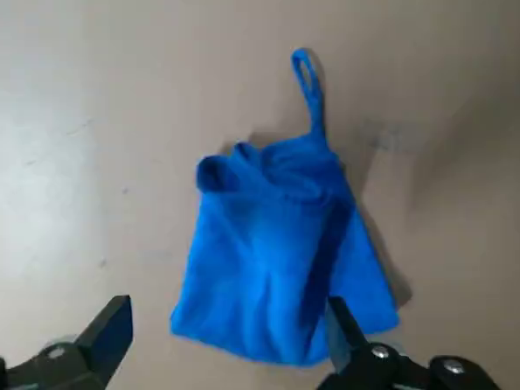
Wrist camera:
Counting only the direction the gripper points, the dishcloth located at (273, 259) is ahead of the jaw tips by 1.8 in.
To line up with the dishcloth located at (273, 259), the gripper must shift right.
